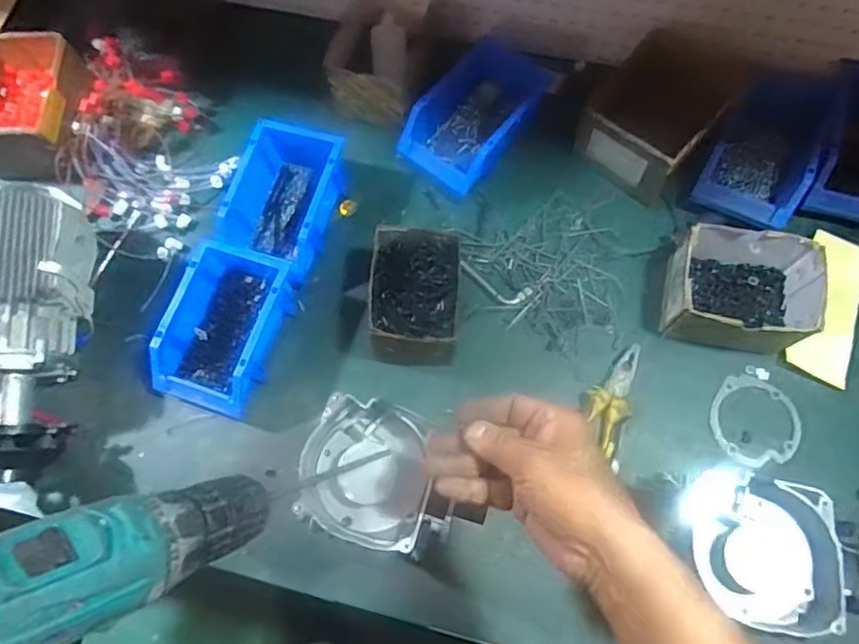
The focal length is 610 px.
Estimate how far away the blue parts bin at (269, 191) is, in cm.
77.6
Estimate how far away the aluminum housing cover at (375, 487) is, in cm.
51.8
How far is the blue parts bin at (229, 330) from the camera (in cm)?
72.9
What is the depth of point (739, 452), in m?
0.696
